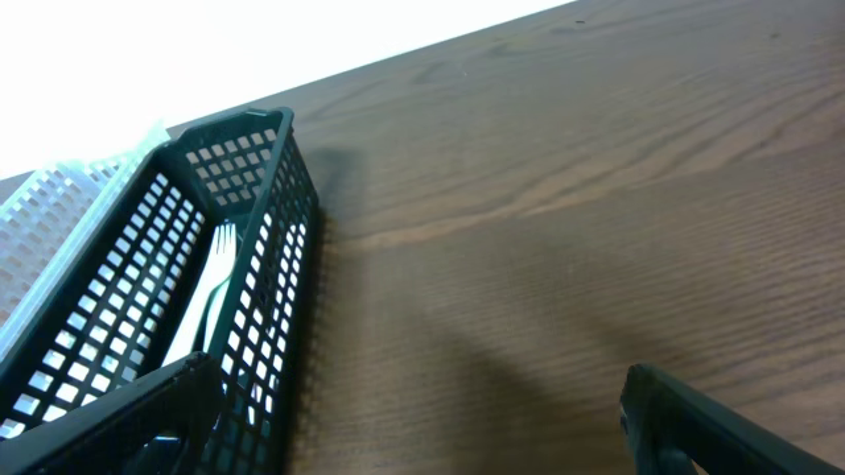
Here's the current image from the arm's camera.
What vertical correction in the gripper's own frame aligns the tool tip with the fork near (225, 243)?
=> 80 millimetres down
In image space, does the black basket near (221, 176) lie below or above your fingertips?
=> above
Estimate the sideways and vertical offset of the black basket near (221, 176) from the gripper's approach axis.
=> 170 millimetres to the left, 34 millimetres down
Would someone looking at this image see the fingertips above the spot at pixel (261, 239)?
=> no
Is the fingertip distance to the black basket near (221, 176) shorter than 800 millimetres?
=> yes
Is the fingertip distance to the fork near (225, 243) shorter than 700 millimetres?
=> yes
